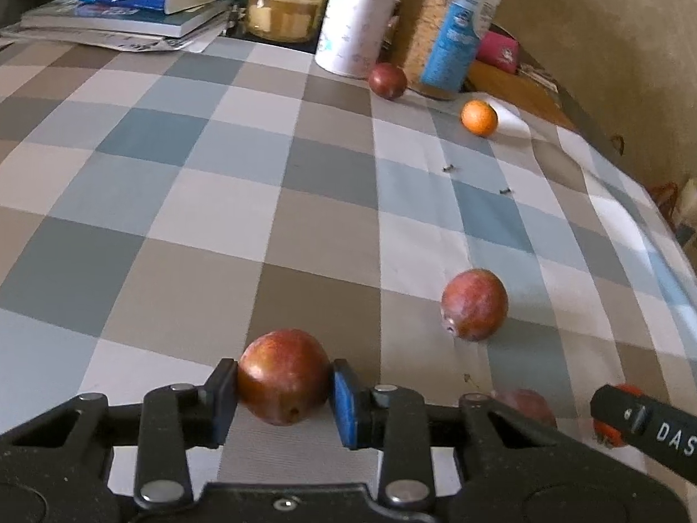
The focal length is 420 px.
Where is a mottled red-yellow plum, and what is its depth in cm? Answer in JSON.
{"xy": [283, 376], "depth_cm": 13.4}
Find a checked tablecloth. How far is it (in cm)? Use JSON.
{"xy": [172, 176], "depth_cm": 24.6}
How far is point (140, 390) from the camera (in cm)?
15.9
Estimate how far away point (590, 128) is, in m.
0.54
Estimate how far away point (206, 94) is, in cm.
31.9
